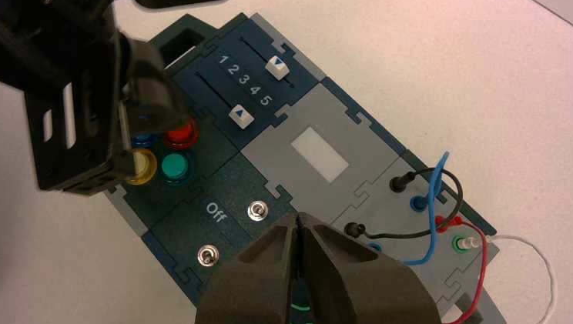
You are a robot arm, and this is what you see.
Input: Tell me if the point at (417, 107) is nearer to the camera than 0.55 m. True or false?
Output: True.
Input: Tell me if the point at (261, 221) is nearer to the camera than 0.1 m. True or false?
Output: False.
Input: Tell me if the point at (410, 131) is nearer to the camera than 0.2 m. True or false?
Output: False.
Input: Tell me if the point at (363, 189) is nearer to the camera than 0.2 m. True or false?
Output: False.
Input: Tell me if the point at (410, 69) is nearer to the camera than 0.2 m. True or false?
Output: False.
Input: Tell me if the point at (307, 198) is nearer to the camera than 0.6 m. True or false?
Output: True.
